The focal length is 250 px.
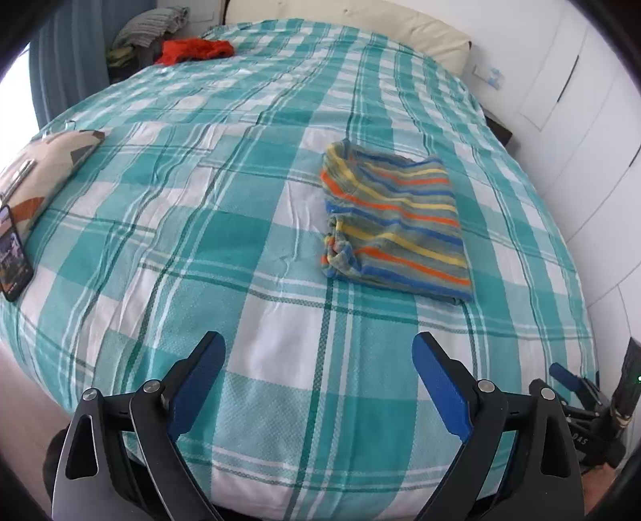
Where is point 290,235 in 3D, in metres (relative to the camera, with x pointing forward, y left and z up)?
(0.272, 0.033, 0.028)

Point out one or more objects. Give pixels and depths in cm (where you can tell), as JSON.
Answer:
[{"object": "teal plaid bedspread", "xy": [240, 248], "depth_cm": 25.1}, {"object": "small striped sweater", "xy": [395, 224], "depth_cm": 27.8}, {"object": "red garment", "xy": [194, 49]}, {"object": "phone", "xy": [14, 252]}, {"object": "patterned cushion", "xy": [43, 168]}]

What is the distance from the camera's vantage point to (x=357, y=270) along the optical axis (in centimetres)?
24.4

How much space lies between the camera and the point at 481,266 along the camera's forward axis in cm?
30.5

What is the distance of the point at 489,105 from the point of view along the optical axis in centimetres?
129.7

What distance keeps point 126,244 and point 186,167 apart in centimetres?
14.4

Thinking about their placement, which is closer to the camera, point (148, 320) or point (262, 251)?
point (148, 320)

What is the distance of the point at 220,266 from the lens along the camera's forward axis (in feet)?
0.767

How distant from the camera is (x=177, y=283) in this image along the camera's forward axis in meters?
0.214

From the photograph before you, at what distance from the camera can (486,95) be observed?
1.254 metres

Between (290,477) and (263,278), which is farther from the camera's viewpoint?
(263,278)

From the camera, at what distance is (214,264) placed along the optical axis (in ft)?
0.766

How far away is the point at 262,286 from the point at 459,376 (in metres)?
0.192

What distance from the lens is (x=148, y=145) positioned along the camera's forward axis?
316 mm

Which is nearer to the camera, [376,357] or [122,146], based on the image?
[376,357]

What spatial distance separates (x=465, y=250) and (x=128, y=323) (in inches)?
16.65

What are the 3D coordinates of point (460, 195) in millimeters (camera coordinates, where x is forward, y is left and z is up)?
(389, -255, 120)

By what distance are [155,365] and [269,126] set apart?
40.2 centimetres
